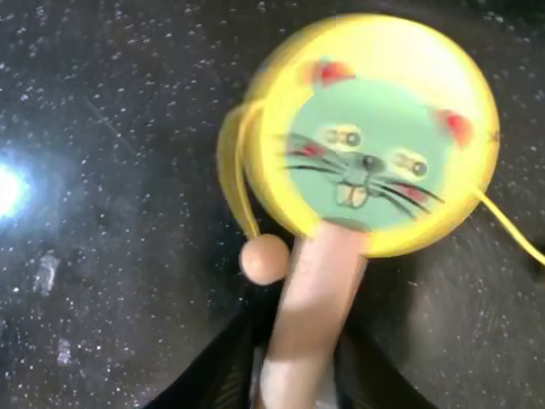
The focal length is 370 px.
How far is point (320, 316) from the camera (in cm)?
7.3
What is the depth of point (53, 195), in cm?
8.9
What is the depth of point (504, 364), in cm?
9.6
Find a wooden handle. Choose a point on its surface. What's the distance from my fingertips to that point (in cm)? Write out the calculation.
Where the fingertips would meet: at (299, 322), depth: about 9.9 cm
Wooden handle: at (324, 282), depth: about 7.2 cm
Forward = object depth - fingertip depth = 7.2 - 9.9 = -2.7 cm
Right of the fingertips: about 0.5 cm
Down from the fingertips: about -1.6 cm
Distance = sqrt(forward^2 + right^2 + down^2) = sqrt((-2.7)^2 + 0.5^2 + (-1.6)^2) = 3.2 cm
